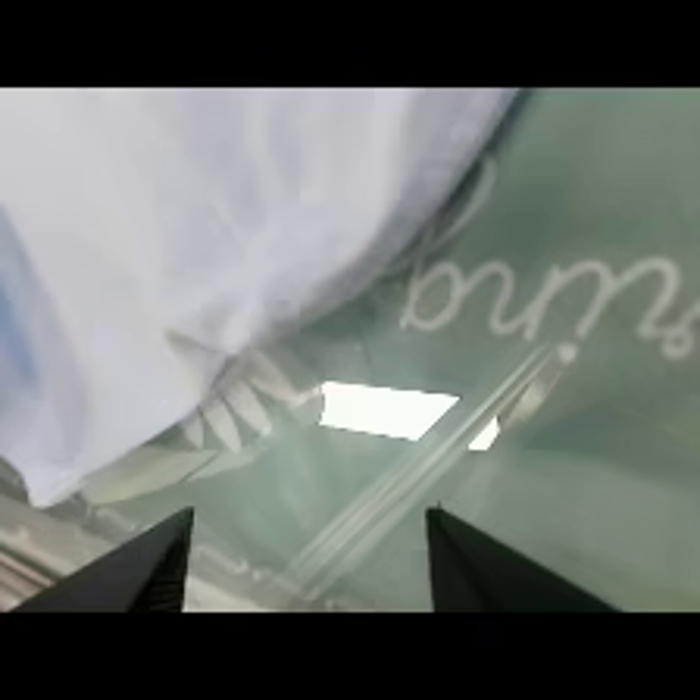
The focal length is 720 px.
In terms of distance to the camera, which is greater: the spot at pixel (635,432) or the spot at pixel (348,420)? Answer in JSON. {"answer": "spot at pixel (348,420)"}
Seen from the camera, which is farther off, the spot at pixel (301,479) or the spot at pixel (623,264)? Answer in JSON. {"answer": "spot at pixel (301,479)"}
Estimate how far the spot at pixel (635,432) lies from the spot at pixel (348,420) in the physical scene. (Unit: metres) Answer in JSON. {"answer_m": 0.078}
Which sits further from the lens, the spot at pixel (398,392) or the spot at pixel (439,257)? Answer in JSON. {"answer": "spot at pixel (398,392)"}
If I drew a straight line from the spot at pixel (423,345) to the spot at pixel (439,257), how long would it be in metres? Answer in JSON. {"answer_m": 0.023}
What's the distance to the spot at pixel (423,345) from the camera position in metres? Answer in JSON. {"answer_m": 0.169}
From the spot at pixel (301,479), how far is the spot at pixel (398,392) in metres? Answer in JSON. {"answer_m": 0.062}
